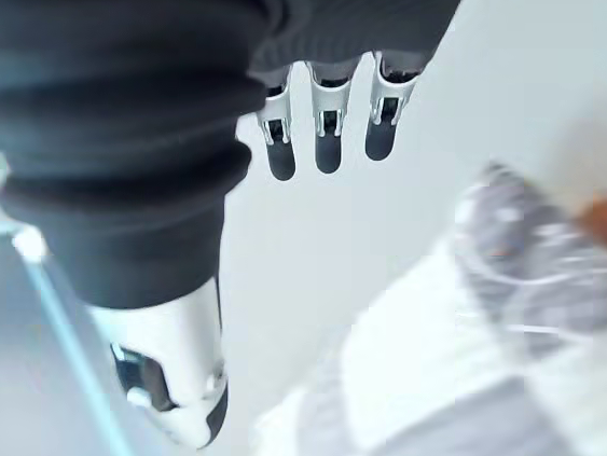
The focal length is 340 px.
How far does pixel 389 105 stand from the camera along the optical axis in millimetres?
156

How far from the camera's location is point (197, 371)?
3.45 inches

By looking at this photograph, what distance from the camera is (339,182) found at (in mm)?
583

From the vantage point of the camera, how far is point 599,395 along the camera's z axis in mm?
169

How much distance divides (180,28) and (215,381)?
84 mm

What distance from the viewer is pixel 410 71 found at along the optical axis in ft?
0.432

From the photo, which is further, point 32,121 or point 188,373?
point 188,373

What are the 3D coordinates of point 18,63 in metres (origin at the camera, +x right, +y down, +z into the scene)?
(-0.036, -0.021, 0.045)

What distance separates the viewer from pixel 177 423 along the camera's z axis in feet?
0.311

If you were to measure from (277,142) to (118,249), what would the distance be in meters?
0.125

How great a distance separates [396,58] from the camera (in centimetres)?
12.3

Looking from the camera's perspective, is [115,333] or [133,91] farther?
[115,333]

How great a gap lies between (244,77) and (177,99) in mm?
14

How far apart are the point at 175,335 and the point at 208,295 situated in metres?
0.012

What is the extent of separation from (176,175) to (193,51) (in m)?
0.020

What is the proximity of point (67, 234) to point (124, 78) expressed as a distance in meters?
0.029

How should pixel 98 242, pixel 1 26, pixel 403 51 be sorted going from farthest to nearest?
pixel 403 51
pixel 98 242
pixel 1 26

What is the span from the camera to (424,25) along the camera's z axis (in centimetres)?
7.6

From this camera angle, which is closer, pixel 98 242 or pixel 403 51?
pixel 98 242

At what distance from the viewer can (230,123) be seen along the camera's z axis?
6.4 centimetres

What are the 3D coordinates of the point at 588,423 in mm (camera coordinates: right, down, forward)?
(147, 101, 169)

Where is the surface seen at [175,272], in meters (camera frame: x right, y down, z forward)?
(-0.027, 0.009, 0.070)

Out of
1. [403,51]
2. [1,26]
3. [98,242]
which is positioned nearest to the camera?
[1,26]
